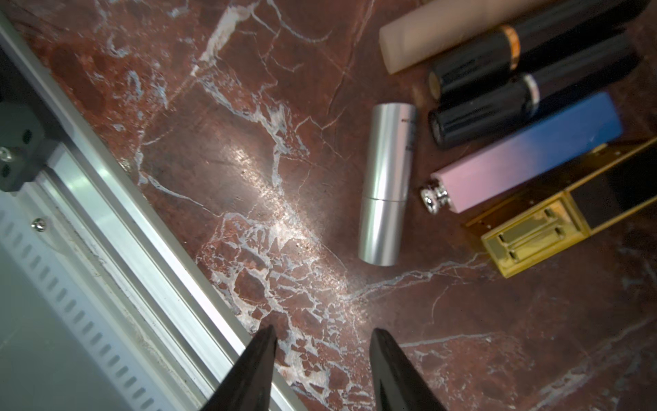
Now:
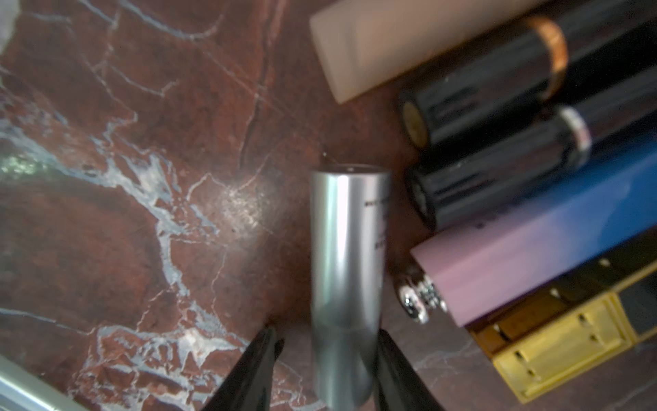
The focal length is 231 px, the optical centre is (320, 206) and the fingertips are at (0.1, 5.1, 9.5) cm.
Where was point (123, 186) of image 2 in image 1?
[261, 121]
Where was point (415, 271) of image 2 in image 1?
[432, 181]
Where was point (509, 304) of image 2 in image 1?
[494, 206]
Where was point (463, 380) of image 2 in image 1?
[469, 290]
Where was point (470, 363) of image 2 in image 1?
[475, 275]
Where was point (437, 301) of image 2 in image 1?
[446, 199]
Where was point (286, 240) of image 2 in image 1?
[349, 162]
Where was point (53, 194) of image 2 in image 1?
[224, 124]
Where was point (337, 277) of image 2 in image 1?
[381, 167]
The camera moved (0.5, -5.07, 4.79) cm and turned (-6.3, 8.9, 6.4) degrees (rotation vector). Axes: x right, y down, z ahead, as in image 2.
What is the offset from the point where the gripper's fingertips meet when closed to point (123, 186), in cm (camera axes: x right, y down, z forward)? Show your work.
Same point in image 1: (261, 121)
Lens distortion: small, but non-square pixels can throw off triangulation
Depth by eye ≈ 7.9 cm
Right of the camera = (x − centre x) × depth / focal length = (123 − 320) × 7.9 / 231 = -6.7 cm
Down from the camera = (y − centre y) × depth / focal length = (186 − 206) × 7.9 / 231 = -0.7 cm
From the fingertips = (right, down, depth) − fingertips = (-6.7, -0.7, 7.9) − (0.1, 5.1, 9.5) = (-6.8, -5.8, -1.6) cm
Between the fingers? no
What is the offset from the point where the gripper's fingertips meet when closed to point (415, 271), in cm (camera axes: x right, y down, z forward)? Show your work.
Same point in image 1: (432, 181)
Lens distortion: small
With the camera's turn undone = (432, 181) rotated by (6.3, -8.9, -6.4) degrees = (388, 147)
Disparity in y = 147 − 271 = -124 px
Pixels from centre = 147 − 206 = -59 px
Depth = (focal length × move down − pixels from centre × move ahead) / disparity = (231 × (-5.07) − (-59) × 4.79) / (-124) = (-1171.17 − (-282.61)) / (-124) = -888.56 / (-124) = 7.2 cm
Right of the camera = (x − centre x) × depth / focal length = (415 − 320) × 7.2 / 231 = 3.0 cm
Down from the camera = (y − centre y) × depth / focal length = (271 − 206) × 7.2 / 231 = 2.0 cm
From the fingertips = (right, down, depth) − fingertips = (3.0, 2.0, 7.2) − (0.1, 5.1, 9.5) = (2.9, -3.1, -2.3) cm
Between the fingers? no
